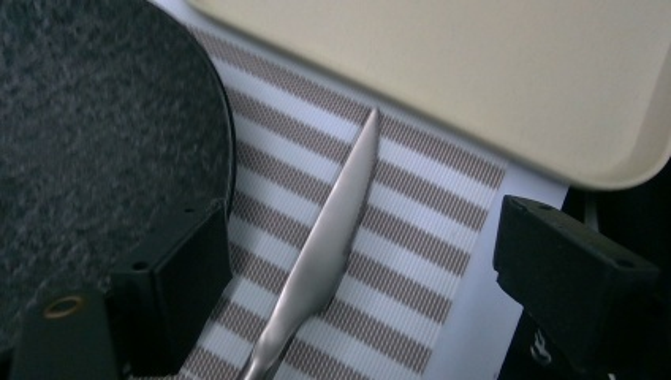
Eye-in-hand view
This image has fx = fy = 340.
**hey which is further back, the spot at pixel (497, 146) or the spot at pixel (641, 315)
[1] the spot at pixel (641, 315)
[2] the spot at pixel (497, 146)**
2

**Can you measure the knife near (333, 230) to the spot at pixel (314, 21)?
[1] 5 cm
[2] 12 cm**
2

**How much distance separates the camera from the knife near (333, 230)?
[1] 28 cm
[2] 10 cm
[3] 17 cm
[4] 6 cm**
3

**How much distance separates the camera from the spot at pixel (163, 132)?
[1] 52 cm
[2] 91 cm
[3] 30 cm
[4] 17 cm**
4

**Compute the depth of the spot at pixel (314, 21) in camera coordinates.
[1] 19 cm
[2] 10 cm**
1

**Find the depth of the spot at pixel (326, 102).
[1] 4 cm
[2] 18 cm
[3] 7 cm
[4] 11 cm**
2

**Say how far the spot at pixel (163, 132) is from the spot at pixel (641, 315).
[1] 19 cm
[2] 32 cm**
1

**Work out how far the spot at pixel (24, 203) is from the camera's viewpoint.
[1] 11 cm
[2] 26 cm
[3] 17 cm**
3

